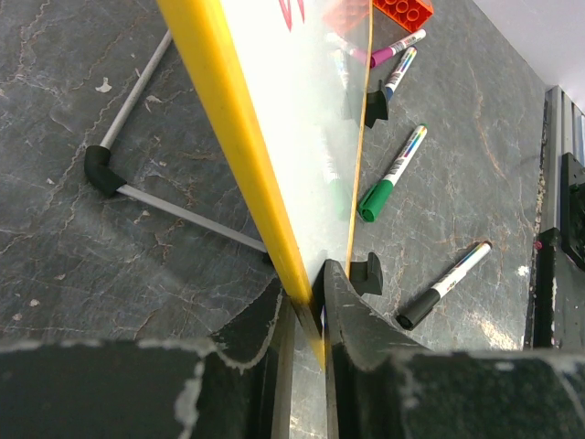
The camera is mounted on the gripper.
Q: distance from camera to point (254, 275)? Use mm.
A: 217 mm.
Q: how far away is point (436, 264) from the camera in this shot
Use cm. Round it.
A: 30 cm.
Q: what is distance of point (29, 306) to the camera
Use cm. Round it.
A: 16 cm.
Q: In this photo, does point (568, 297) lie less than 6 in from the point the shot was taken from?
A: No.
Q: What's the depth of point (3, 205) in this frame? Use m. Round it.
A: 0.17 m.
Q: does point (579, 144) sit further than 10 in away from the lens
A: Yes.
